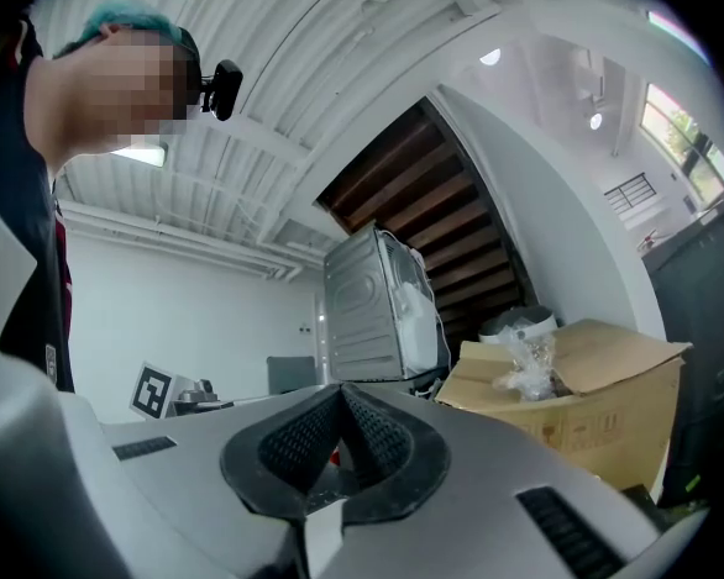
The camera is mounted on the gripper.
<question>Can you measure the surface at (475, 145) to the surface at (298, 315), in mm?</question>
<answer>Looks like 2848 millimetres.</answer>
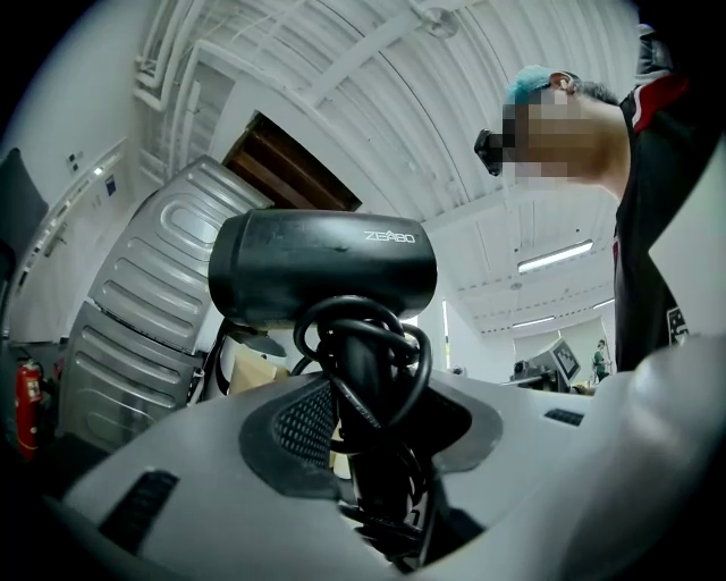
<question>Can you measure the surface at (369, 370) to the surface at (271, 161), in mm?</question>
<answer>Looks like 1839 millimetres.</answer>
